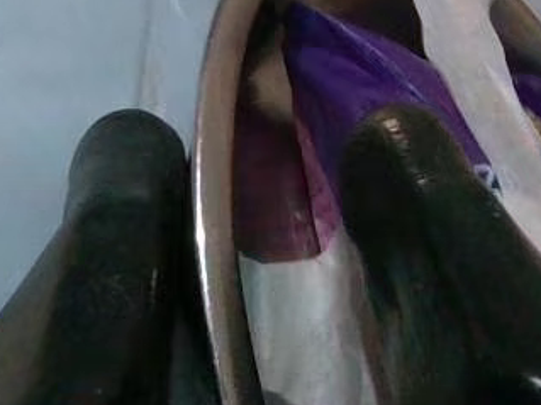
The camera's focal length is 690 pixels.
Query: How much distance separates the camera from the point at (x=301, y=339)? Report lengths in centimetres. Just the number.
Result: 10.7
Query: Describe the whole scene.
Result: Two dark gripper fingers straddle the shiny rim of a metallic container, with one finger on either side of it. Something purple and shiny with a bit of white marking is inside, along with pinkish and whitish areas. A pale bluish surface is visible outside the container on the left.
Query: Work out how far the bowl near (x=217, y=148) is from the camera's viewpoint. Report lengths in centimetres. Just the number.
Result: 9.6
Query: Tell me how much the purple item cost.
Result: I can't tell what the purple item cost from a photo.
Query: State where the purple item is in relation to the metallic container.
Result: The purple item is in the metallic container.
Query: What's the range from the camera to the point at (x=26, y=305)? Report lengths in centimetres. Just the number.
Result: 6.6
